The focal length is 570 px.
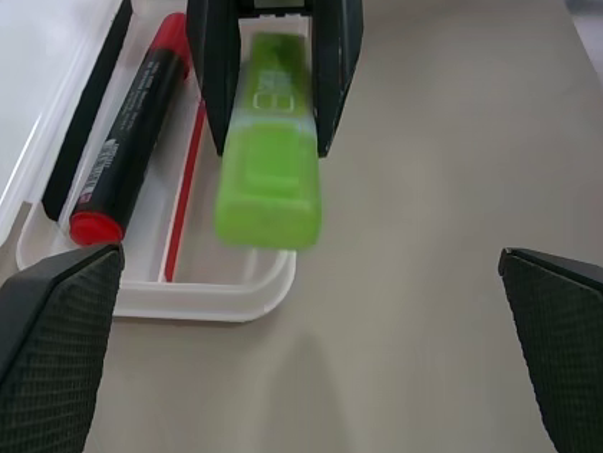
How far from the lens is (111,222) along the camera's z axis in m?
0.186

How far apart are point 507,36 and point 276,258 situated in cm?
16.2

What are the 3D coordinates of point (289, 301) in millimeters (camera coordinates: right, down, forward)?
(-4, 24, 182)

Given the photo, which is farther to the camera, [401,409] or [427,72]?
[427,72]

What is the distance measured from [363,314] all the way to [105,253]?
3.95 inches

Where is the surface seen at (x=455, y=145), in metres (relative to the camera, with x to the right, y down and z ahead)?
(0.060, -0.031, 0.222)

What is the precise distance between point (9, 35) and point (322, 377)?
0.565ft

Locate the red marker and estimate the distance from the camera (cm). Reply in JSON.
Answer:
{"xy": [131, 127], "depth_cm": 20.7}

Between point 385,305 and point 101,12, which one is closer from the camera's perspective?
point 385,305

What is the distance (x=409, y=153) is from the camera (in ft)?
0.721

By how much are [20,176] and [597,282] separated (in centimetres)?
18.1

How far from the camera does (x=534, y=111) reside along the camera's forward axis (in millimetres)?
234

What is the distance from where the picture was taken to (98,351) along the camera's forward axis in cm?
9.0

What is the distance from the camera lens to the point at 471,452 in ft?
0.506

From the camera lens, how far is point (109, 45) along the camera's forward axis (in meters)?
0.247

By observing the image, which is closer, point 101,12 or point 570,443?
point 570,443

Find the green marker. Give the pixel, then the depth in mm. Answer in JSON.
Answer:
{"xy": [272, 144], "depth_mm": 154}

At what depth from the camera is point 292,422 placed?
0.524ft

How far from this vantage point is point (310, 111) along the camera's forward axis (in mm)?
168
